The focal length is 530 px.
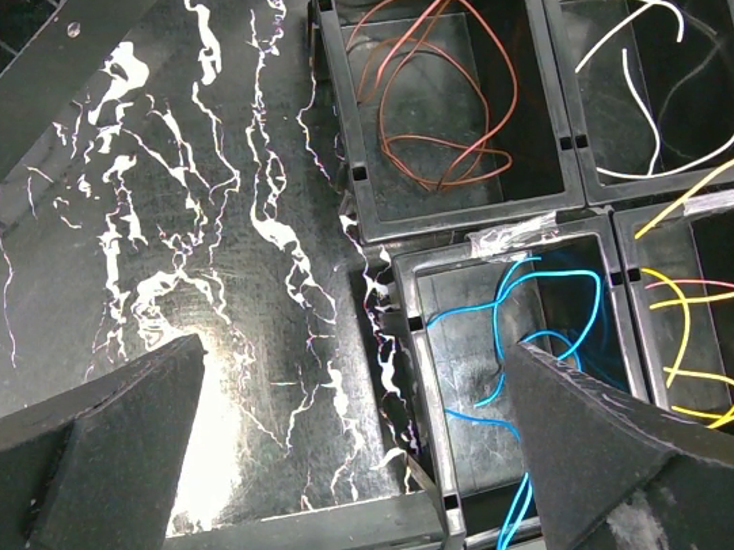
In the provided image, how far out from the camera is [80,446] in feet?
0.261

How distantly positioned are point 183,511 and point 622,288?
0.280 meters

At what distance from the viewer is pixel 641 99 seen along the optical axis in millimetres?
368

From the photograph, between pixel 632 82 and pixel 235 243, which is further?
pixel 632 82

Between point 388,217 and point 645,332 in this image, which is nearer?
point 645,332

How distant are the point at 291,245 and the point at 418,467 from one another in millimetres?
155

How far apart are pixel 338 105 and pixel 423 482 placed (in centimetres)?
20.6

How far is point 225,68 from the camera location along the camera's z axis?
13.30 inches

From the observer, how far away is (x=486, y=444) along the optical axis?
33.7 cm

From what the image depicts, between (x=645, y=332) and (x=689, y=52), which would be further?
(x=689, y=52)

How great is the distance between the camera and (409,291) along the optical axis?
0.850 feet

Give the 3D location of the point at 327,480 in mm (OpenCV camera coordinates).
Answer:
(-24, 127, 324)

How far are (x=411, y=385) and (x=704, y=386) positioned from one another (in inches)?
8.50

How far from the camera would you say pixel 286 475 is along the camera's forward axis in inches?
12.63

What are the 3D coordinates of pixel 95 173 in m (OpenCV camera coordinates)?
(-0.166, -0.062, 0.321)

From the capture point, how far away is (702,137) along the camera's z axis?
330mm

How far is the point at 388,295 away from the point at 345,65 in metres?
0.140

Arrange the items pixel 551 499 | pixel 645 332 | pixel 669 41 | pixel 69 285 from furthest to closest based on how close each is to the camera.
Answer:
pixel 669 41 → pixel 69 285 → pixel 645 332 → pixel 551 499

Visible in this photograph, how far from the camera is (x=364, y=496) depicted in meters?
0.326

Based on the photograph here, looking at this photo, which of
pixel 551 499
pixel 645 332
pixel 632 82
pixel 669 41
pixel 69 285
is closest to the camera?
pixel 551 499

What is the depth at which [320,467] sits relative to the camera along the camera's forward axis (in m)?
0.324

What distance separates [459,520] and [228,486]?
143 millimetres

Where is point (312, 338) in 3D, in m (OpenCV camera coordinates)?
(-0.034, 0.040, 0.330)
